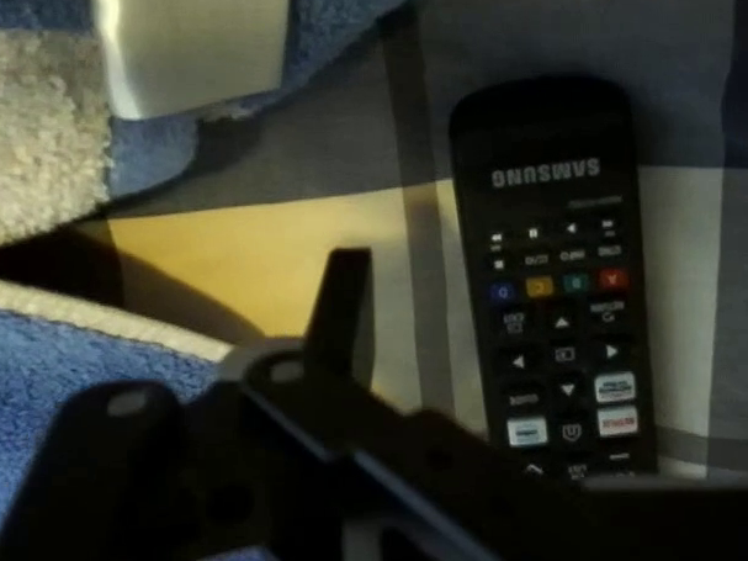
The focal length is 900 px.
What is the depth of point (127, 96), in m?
0.16
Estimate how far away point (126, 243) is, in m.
0.23
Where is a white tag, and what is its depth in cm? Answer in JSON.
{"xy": [191, 9], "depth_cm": 15.6}
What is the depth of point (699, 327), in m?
0.23
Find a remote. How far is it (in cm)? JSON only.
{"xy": [562, 262], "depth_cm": 21.4}
